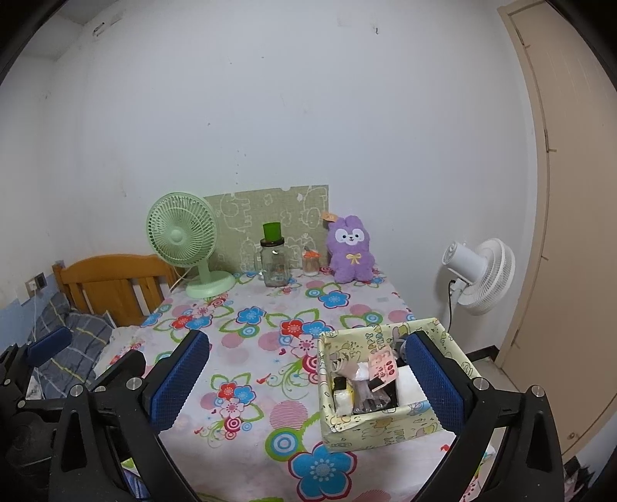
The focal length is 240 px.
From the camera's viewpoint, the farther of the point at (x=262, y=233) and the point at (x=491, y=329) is the point at (x=491, y=329).
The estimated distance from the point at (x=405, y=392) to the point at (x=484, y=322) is 45 inches.
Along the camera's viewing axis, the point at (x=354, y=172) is 29 inches out.
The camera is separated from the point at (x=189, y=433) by 10 inches.
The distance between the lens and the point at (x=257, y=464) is 9 inches.
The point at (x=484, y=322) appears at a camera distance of 40 inches.
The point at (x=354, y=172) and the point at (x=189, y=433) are 32 inches apart.
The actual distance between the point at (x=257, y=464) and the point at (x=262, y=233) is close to 28 inches.
